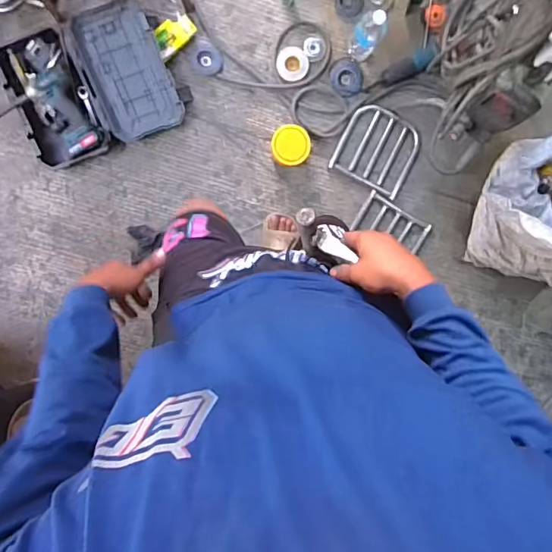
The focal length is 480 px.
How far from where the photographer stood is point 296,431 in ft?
0.865

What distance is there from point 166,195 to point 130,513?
139.0 centimetres

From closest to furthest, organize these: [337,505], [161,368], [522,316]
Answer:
1. [337,505]
2. [161,368]
3. [522,316]

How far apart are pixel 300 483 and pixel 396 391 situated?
9.3cm

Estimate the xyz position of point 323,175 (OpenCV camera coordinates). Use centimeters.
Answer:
(15.4, -32.7, 154.6)

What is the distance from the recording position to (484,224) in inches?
60.57

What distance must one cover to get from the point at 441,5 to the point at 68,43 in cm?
113.1

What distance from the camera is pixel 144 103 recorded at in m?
1.441

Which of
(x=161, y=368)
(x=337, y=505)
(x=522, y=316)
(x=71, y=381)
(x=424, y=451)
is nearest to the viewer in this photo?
(x=337, y=505)

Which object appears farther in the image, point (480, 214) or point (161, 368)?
point (480, 214)

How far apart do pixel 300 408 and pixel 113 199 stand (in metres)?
1.372

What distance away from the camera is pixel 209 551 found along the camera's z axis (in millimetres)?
213

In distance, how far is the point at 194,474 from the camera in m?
0.246

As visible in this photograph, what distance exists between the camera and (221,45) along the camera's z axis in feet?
4.832

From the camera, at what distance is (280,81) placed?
1490 millimetres

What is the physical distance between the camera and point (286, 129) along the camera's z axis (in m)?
1.429

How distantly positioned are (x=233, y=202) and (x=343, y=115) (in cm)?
44.4

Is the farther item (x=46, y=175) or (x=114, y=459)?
(x=46, y=175)

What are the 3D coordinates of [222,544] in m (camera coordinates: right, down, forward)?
(-0.024, 0.121, 0.214)

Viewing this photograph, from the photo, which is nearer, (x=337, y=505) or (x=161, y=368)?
(x=337, y=505)

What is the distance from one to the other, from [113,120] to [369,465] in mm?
1417

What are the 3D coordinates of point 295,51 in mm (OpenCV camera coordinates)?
(60, -699, 1479)

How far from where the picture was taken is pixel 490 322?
65.17 inches
